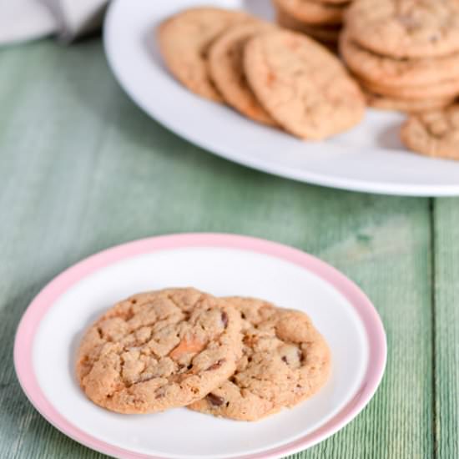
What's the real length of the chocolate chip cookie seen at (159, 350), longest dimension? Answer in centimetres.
7.2 cm.
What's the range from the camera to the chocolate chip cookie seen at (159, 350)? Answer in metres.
0.520 m.
